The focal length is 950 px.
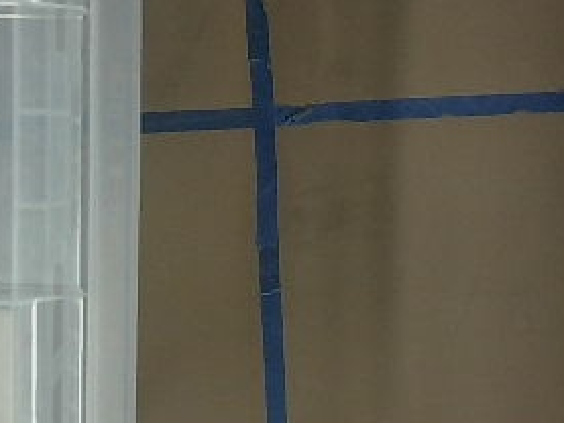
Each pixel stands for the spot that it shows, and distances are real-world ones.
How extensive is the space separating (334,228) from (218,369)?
8.9 cm

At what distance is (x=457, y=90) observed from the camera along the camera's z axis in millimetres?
453

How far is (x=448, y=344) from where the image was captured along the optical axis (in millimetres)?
465

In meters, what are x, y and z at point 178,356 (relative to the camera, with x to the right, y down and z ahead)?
(-0.050, 0.071, 0.458)

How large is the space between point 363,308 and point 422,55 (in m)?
0.124

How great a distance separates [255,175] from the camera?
452 mm

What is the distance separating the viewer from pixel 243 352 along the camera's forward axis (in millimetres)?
460

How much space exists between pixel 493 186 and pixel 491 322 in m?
0.067

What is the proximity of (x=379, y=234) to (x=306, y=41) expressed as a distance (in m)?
0.099

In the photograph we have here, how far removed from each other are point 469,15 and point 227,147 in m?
0.130

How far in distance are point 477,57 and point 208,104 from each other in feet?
0.424

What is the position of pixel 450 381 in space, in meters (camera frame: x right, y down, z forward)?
(0.083, 0.083, 0.467)

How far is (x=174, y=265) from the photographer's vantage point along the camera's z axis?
1.488 ft

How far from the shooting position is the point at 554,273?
46.4 centimetres

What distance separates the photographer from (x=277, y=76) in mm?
448

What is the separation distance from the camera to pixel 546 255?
463mm

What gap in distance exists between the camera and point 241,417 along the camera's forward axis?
1.518 ft

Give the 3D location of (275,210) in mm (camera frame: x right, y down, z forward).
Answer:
(-3, 0, 454)
